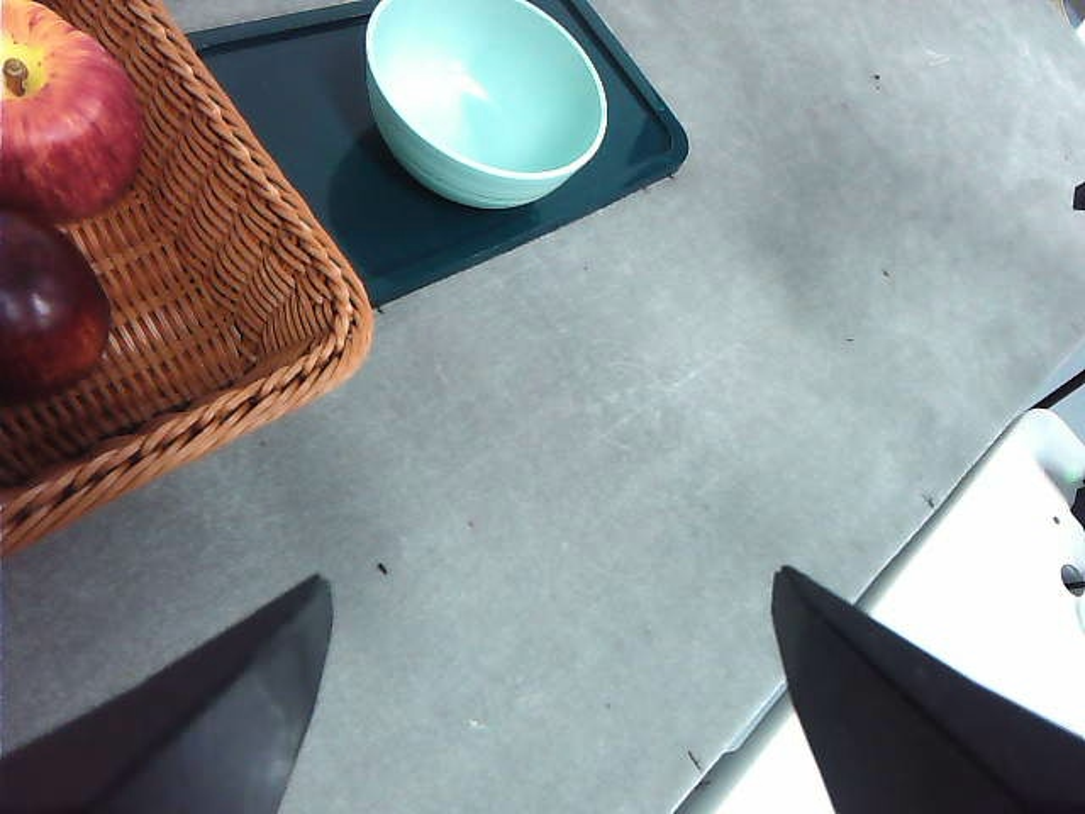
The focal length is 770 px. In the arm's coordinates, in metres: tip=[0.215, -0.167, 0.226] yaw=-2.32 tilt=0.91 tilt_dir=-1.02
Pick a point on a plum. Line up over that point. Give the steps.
Plum: pixel (50, 306)
Where the gripper would land: (380, 736)
Gap right in the image ≈ -0.129 m
Gap up in the image ≈ 0.115 m
Image right, in the arm's axes = (cos(yaw), sin(yaw)) = (cos(-2.32), sin(-2.32)) = (-0.681, -0.732)
Image up, in the arm's axes = (-sin(yaw), cos(yaw)) = (0.732, -0.681)
Move = gap right × image right + gap up × image up = -0.129 × (-0.681, -0.732) + 0.115 × (0.732, -0.681) = (0.172, 0.016) m
New position = tip + move = (0.215, -0.167) + (0.172, 0.016) = (0.387, -0.151) m
Distance to move = √(0.172² + 0.016²) = 0.173 m
Lined up already (within 0.02 m)? 0.173 ≥ 0.02, so no
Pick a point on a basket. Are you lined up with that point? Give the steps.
Basket: pixel (256, 223)
Where the gripper would land: (380, 736)
Gap right in the image ≈ -0.076 m
Gap up in the image ≈ 0.176 m
Image right, in the arm's axes = (cos(yaw), sin(yaw)) = (cos(-2.32), sin(-2.32)) = (-0.681, -0.732)
Image up, in the arm's axes = (-sin(yaw), cos(yaw)) = (0.732, -0.681)
Move = gap right × image right + gap up × image up = -0.076 × (-0.681, -0.732) + 0.176 × (0.732, -0.681) = (0.181, -0.064) m
New position = tip + move = (0.215, -0.167) + (0.181, -0.064) = (0.396, -0.231) m
Distance to move = √(0.181² + (-0.064)²) = 0.192 m
Lined up (within 0.02 m)? 0.192 ≥ 0.02, so no
